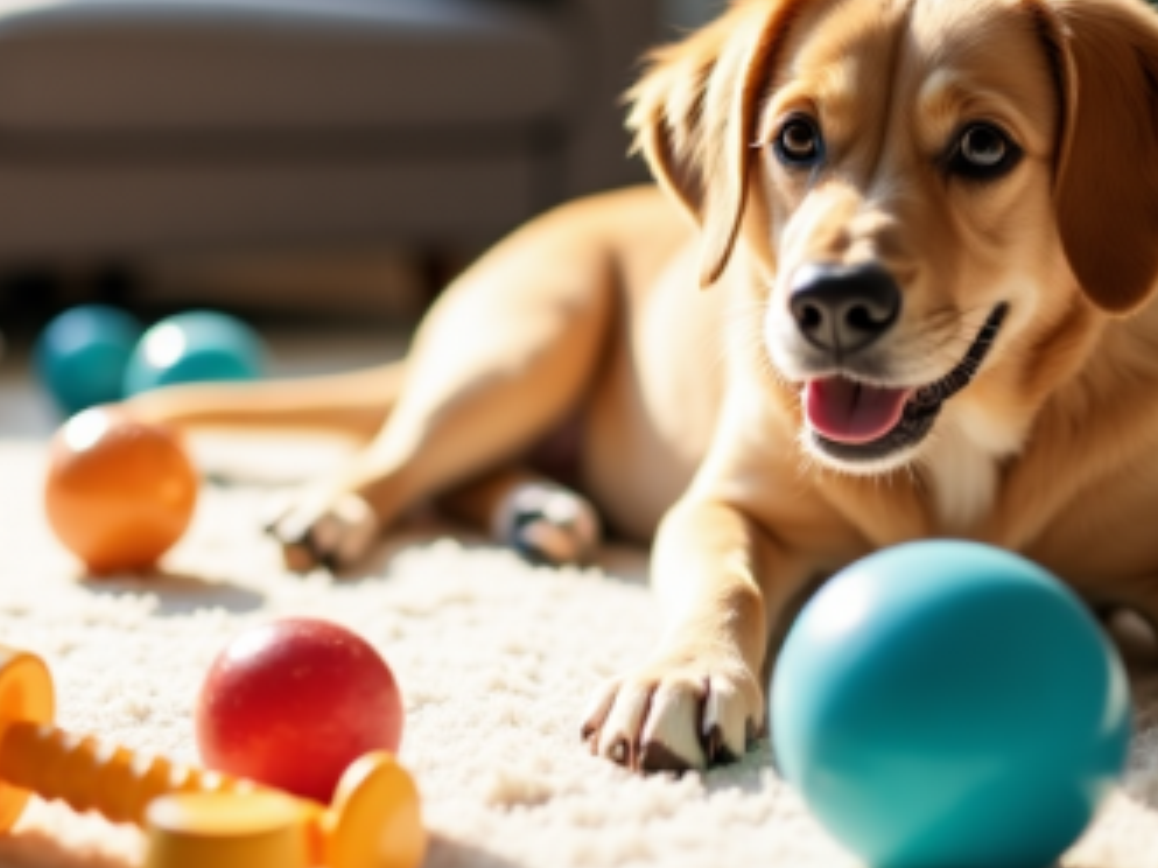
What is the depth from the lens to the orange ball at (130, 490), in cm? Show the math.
Opposite edges: (118, 406), (118, 572)
Physical size parallel to the image plane ≈ 15.5 cm
Size in the image = 572 - 406 = 166 px
Focal length ≈ 2020 px
Distance from the camera = focal length · physical size / size in the image = 2020 · 15.5 / 166 = 188.6 cm
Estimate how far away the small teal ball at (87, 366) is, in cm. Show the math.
Opposite edges: (71, 307), (71, 415)
Physical size parallel to the image plane ≈ 14.8 cm
Size in the image = 415 - 307 = 108 px
Distance from the camera = focal length · physical size / size in the image = 2020 · 14.8 / 108 = 276.8 cm
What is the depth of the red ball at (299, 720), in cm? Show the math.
Opposite edges: (195, 709), (403, 709)
Physical size parallel to the image plane ≈ 13.0 cm
Size in the image = 403 - 195 = 208 px
Distance from the camera = focal length · physical size / size in the image = 2020 · 13.0 / 208 = 126.2 cm
